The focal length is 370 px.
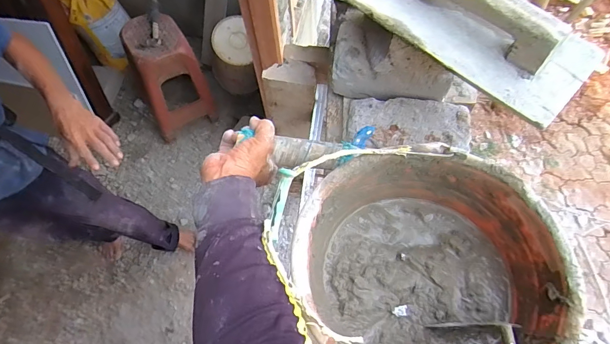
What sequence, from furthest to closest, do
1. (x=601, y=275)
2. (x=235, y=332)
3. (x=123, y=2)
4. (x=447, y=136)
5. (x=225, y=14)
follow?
(x=123, y=2), (x=225, y=14), (x=601, y=275), (x=447, y=136), (x=235, y=332)

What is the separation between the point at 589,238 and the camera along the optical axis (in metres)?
1.643

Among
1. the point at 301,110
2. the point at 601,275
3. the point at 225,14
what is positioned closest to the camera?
the point at 301,110

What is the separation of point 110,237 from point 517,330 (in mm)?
1906

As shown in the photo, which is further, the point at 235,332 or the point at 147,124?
the point at 147,124

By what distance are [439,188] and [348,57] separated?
267 mm

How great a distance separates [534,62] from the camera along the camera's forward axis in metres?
0.428

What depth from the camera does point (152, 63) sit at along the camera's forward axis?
5.418 ft

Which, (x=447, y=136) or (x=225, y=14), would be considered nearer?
(x=447, y=136)

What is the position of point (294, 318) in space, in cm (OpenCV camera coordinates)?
(-0.9, 13.7, 34.9)

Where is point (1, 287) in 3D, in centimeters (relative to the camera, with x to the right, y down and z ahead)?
(-146.4, 55.6, 179.7)

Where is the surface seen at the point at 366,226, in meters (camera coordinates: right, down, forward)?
(0.081, 0.071, 0.491)

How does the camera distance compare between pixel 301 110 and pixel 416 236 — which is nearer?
pixel 416 236

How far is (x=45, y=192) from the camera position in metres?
1.142

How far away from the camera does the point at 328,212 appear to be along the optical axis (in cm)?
45.5

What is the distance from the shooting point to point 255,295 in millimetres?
352

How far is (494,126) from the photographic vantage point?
192.9 cm

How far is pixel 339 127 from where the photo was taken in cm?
67.9

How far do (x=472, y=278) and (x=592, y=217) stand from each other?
1587 millimetres

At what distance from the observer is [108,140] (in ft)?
2.804

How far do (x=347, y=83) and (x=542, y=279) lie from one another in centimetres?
40.6

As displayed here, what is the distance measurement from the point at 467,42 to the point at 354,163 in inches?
8.42

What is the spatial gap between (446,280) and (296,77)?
0.515 m
